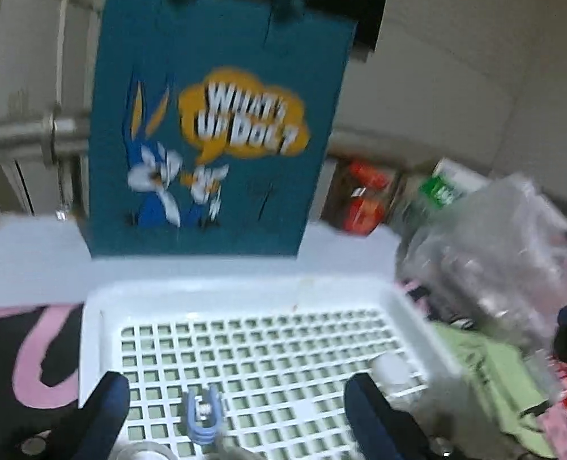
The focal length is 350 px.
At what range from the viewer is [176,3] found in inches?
10.57

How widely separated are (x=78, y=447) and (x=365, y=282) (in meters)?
0.340

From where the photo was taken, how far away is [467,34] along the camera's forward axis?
1649 mm

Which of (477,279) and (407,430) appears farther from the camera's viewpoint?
(477,279)

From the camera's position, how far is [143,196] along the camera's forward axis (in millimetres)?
350

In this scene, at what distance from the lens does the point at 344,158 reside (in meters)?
0.532

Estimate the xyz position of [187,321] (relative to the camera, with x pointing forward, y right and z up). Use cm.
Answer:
(28.4, -8.3, -7.8)

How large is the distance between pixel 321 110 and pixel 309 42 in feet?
0.262

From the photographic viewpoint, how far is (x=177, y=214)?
37.5 cm

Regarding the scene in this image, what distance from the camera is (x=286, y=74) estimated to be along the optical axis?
1.139ft

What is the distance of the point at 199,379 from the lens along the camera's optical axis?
23.8 centimetres

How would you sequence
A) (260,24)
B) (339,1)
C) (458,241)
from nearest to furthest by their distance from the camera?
(260,24) < (458,241) < (339,1)

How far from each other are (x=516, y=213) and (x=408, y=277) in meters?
0.177

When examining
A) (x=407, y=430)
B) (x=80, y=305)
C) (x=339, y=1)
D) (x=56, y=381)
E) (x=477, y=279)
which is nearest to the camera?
(x=407, y=430)

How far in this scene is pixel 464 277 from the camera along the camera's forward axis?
0.414 metres

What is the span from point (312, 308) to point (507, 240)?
0.267 meters

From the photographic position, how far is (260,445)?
0.203 meters

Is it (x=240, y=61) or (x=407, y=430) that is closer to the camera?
(x=407, y=430)

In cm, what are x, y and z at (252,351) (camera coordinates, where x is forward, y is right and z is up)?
(27.6, -2.4, -10.0)

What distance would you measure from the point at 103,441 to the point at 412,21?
79.22 inches

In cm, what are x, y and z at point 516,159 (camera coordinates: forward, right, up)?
(208.5, 170.1, 57.5)

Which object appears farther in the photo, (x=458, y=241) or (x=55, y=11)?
(x=55, y=11)

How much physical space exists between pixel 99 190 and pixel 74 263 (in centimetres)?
8.6
